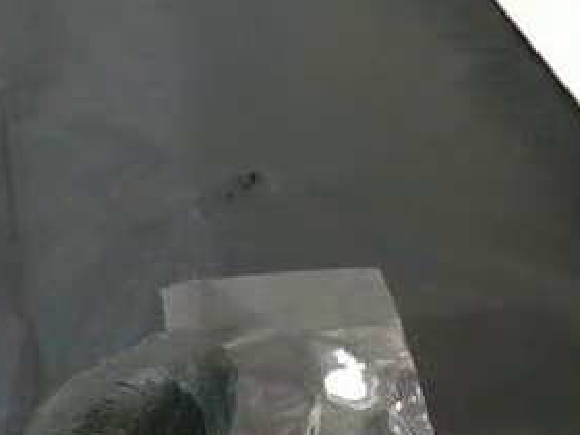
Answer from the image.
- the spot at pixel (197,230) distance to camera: 25.7 cm
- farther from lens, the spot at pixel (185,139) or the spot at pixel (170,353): the spot at pixel (185,139)
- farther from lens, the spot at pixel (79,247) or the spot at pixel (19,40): the spot at pixel (19,40)
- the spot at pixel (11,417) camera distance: 22.4 cm
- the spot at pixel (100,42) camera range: 32.2 cm
